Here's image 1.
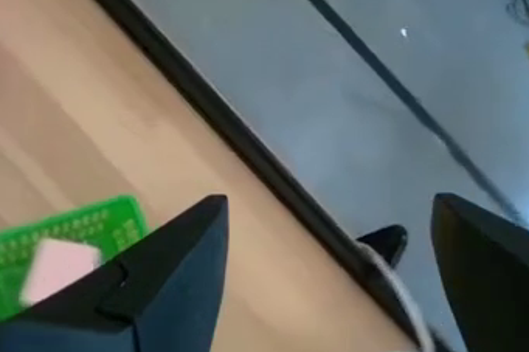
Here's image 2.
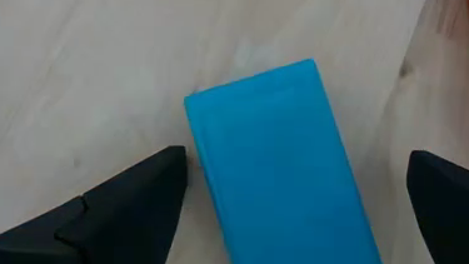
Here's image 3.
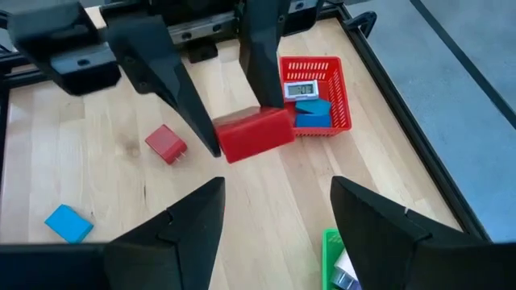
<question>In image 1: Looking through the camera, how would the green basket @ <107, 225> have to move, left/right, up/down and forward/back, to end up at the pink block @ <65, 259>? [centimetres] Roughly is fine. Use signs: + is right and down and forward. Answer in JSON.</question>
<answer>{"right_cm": -2, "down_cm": 2, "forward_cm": -4}</answer>
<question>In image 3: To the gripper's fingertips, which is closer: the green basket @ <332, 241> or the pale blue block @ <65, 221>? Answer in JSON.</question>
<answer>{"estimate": "green basket"}</answer>
